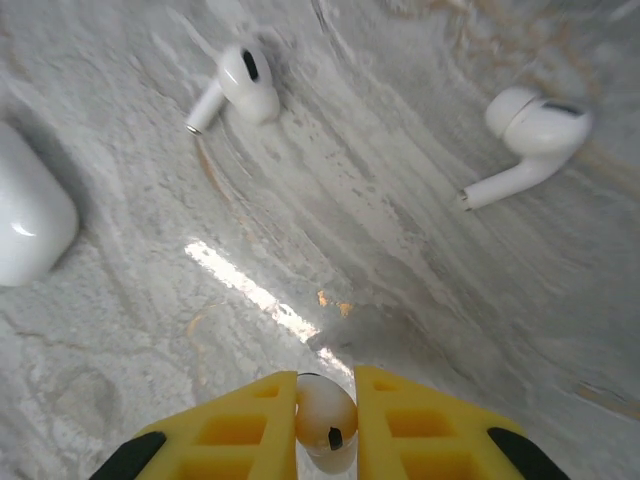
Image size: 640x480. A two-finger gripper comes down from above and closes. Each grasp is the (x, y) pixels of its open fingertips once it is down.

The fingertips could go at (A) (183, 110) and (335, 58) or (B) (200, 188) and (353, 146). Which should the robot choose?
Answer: A

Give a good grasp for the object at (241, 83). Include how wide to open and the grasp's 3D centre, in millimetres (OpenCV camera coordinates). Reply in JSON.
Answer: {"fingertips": [[205, 113], [309, 66]], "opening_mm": 36, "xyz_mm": [-20, -45, 116]}

